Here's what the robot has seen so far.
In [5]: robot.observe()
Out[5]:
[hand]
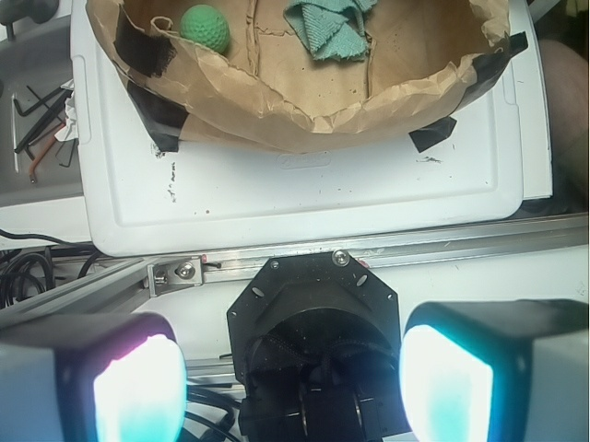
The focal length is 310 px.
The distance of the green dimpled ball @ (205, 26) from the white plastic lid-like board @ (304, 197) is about 15.9 centimetres.
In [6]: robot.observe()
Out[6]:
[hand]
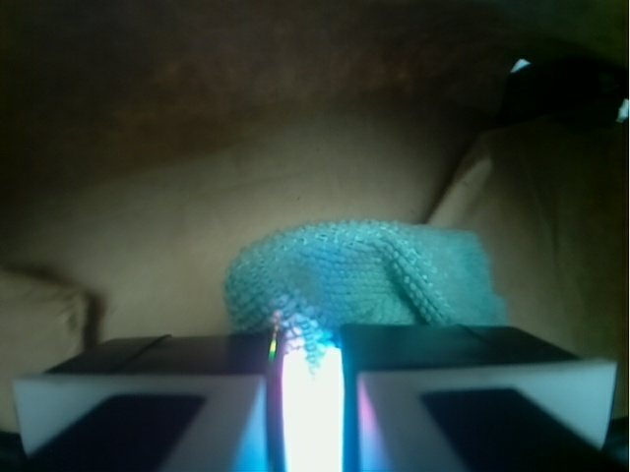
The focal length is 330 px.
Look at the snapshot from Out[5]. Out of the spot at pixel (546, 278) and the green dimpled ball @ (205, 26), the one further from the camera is the spot at pixel (546, 278).
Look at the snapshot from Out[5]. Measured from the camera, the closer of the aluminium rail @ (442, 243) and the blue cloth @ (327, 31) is the blue cloth.
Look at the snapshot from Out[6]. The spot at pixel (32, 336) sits 6.8 centimetres from the camera.
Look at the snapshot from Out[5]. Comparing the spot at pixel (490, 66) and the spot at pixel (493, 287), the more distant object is the spot at pixel (493, 287).
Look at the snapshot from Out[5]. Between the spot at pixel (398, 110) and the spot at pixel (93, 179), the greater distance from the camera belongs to the spot at pixel (93, 179).
